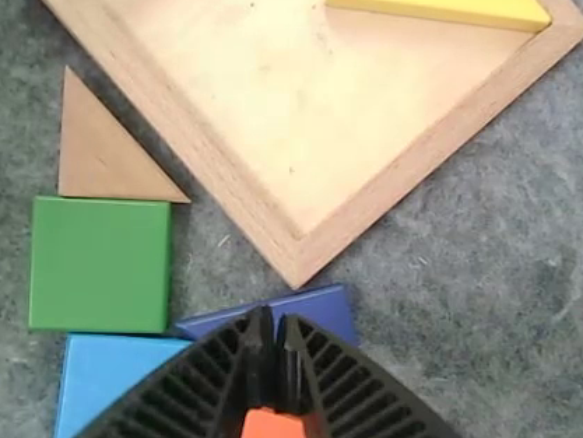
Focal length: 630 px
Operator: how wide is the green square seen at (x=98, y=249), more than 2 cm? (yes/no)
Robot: Yes.
